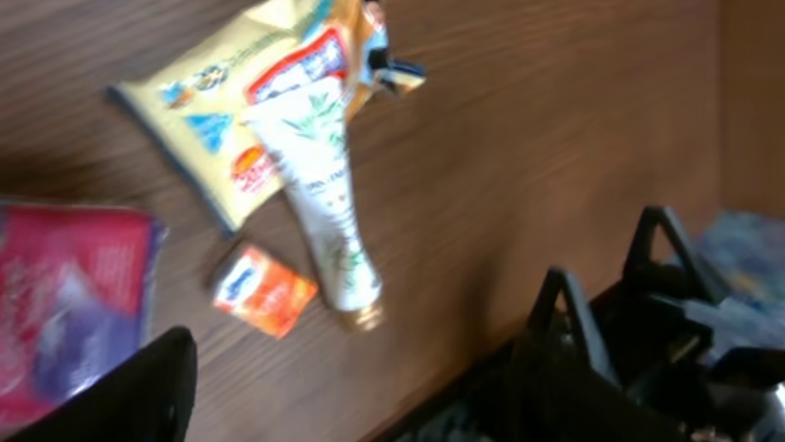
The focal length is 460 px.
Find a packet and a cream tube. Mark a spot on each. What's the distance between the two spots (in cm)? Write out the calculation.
Packet: at (309, 34), depth ≈ 32.4 cm
Cream tube: at (297, 122), depth ≈ 33.6 cm
Offset across the image ≈ 6.1 cm
Depth offset = 33.6 − 32.4 = 1.2 cm
Distance = √(offset across the image² + depth offset²) = √(6.1² + 1.2²) = 6.2 cm
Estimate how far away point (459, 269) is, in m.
0.495
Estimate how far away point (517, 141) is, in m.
0.504
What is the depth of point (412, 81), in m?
0.360
